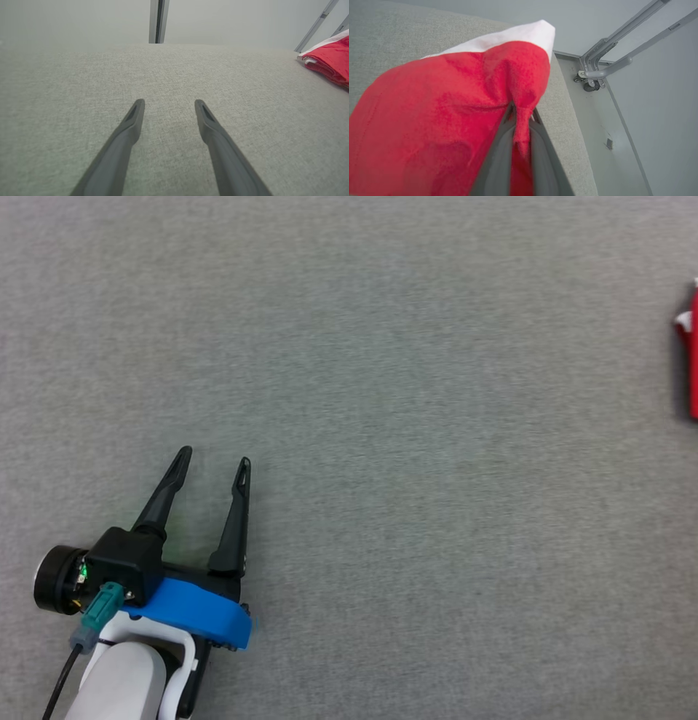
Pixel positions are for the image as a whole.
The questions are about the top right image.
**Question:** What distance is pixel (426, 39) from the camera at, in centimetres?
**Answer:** 17.1 cm.

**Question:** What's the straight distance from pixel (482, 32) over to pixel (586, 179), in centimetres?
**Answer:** 27.4 cm.

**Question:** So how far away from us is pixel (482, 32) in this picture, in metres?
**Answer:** 0.217 m.

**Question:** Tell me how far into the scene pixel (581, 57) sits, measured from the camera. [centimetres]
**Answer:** 75.5 cm.

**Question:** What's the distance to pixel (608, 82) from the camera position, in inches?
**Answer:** 28.9 in.

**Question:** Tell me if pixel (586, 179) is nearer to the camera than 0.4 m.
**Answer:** Yes.

